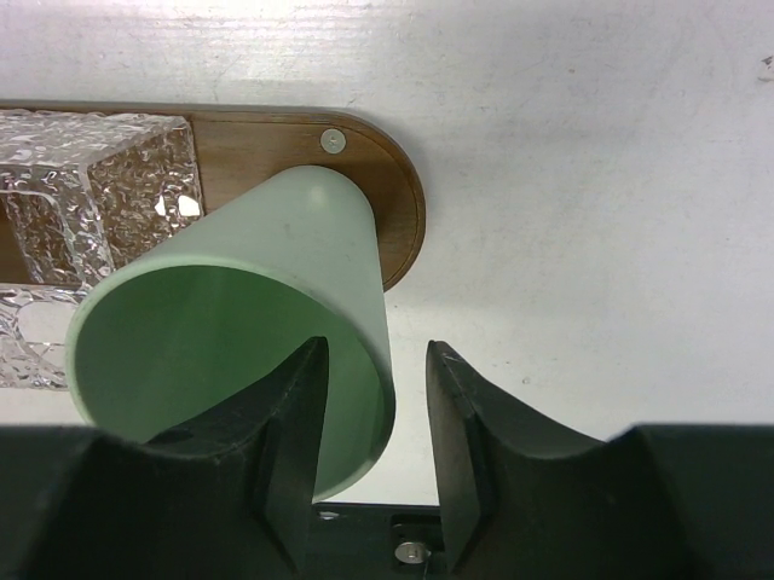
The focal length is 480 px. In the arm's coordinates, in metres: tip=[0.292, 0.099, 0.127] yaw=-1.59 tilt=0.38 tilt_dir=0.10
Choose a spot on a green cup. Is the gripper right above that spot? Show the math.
Green cup: at (182, 329)
Going straight down, the gripper lands at: (375, 348)
Offset right in the image ≈ -0.070 m
Offset up in the image ≈ -0.006 m (measured parallel to the ground, though from here the point appears above the landing spot)
Image right, in the arm's axes = (cos(yaw), sin(yaw)) = (cos(-1.59), sin(-1.59)) = (-0.019, -1.000)
Image up, in the arm's axes = (-sin(yaw), cos(yaw)) = (1.000, -0.019)
Move = offset right * image right + offset up * image up = -0.070 * (-0.019, -1.000) + (-0.006) * (1.000, -0.019) = (-0.005, 0.070) m
Target = tip + move = (0.292, 0.099) + (-0.005, 0.070) = (0.287, 0.169) m
Length of the move = sqrt((-0.005)^2 + 0.070^2) = 0.070 m
Lined up (within 0.02 m)? 0.070 >= 0.02, so no
